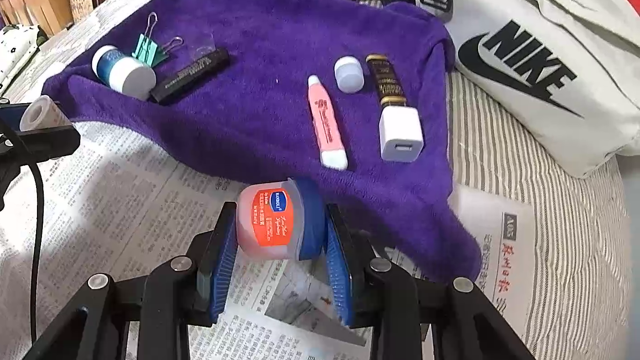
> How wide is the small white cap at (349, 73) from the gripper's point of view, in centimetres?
2.3
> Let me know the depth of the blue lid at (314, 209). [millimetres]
108
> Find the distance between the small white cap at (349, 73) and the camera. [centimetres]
21.4
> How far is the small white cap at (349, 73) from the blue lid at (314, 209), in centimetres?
13.9
